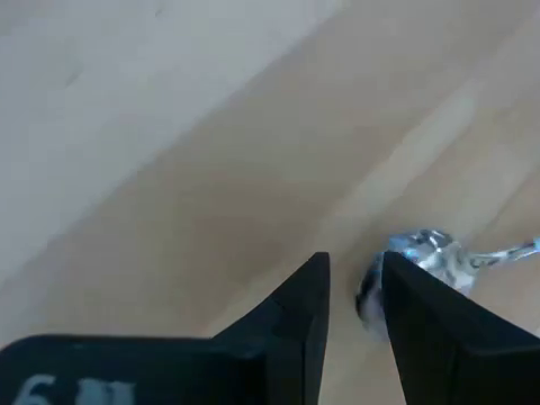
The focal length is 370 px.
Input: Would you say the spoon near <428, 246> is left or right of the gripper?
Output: Right
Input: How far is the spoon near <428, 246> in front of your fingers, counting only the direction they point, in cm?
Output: Roughly 1.0cm
